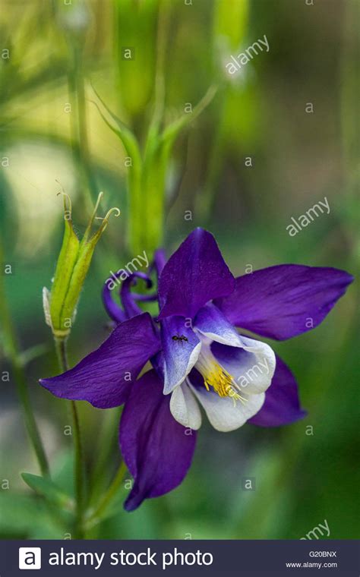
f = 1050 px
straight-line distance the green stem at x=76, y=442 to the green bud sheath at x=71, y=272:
3.3 centimeters
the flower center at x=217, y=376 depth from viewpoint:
18.7 centimeters
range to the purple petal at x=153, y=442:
19.0 centimeters
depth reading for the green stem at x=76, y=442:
18.7 centimeters
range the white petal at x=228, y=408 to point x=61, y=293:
3.8 centimeters
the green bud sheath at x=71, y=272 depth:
17.4 centimeters
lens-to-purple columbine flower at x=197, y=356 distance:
17.5 centimeters
